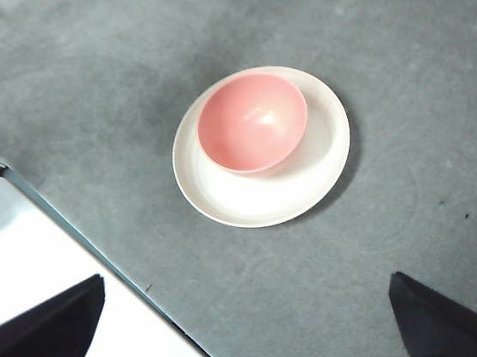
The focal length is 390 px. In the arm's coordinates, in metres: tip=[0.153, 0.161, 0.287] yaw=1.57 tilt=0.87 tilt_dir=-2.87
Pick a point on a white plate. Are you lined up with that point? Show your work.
White plate: at (269, 198)
Going straight down, the gripper lands at: (334, 351)
Gap right in the picture ≈ -0.054 m
Gap up in the picture ≈ 0.155 m
Picture right, in the arm's axes = (cos(yaw), sin(yaw)) = (cos(1.57), sin(1.57)) = (0.001, 1.000)
Picture up, in the arm's axes = (-sin(yaw), cos(yaw)) = (-1.000, 0.001)
Move = gap right × picture right + gap up × picture up = -0.054 × (0.001, 1.000) + 0.155 × (-1.000, 0.001) = (-0.155, -0.054) m
New position = tip + move = (0.153, 0.161) + (-0.155, -0.054) = (-0.002, 0.107) m
Length of the move = √((-0.155)² + (-0.054)²) = 0.164 m
Lined up (within 0.02 m)? 0.164 ≥ 0.02, so no
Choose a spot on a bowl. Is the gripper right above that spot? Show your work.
Bowl: at (252, 122)
Going straight down, the gripper lands at: (334, 351)
Gap right in the picture ≈ -0.071 m
Gap up in the picture ≈ 0.251 m
Picture right, in the arm's axes = (cos(yaw), sin(yaw)) = (cos(1.57), sin(1.57)) = (0.001, 1.000)
Picture up, in the arm's axes = (-sin(yaw), cos(yaw)) = (-1.000, 0.001)
Move = gap right × picture right + gap up × picture up = -0.071 × (0.001, 1.000) + 0.251 × (-1.000, 0.001) = (-0.251, -0.071) m
New position = tip + move = (0.153, 0.161) + (-0.251, -0.071) = (-0.098, 0.090) m
Length of the move = √((-0.251)² + (-0.071)²) = 0.261 m
Lined up (within 0.02 m)? 0.261 ≥ 0.02, so no
